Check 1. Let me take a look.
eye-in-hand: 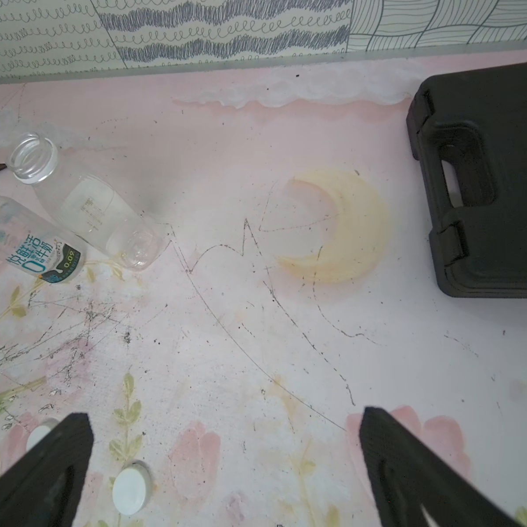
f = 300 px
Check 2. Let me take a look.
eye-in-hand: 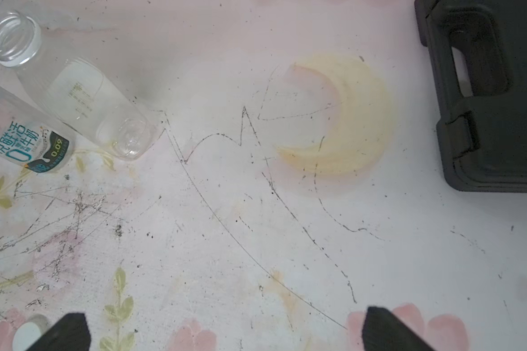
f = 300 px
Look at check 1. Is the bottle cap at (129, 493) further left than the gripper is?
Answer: yes
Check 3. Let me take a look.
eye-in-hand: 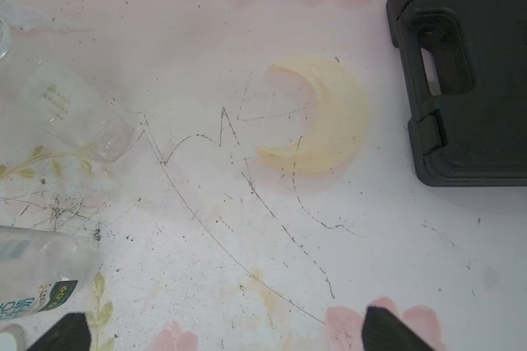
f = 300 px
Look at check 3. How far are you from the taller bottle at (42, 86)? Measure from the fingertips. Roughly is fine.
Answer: 25 cm, roughly.
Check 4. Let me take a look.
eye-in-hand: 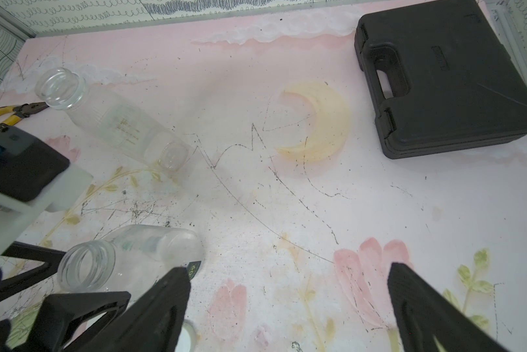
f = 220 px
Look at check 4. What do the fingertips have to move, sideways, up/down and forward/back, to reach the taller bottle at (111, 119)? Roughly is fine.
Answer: Shift 21 cm left, 0 cm up and 19 cm forward.
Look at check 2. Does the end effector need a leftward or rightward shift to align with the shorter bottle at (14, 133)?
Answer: Should be left.
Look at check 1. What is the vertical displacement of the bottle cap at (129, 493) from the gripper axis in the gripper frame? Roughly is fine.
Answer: Nudge it 26 cm down.
